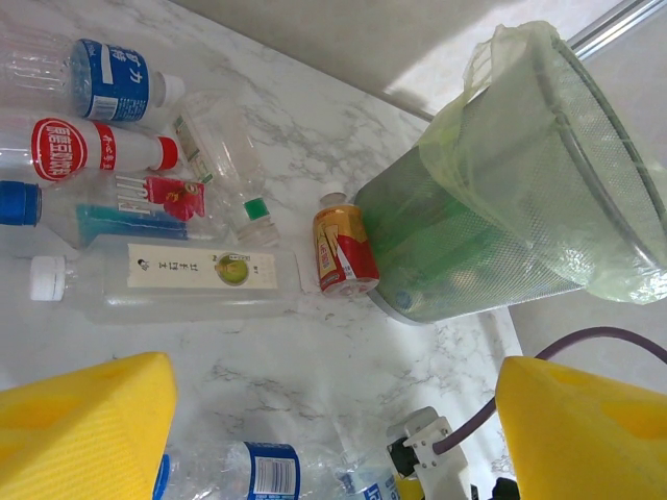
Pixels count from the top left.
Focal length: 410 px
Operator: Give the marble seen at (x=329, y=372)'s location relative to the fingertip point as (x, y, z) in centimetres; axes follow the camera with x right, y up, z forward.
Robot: (-0.3, -10.2, 33.7)
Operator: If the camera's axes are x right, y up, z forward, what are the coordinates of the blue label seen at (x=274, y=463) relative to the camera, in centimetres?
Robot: (-4.3, -16.0, 30.2)
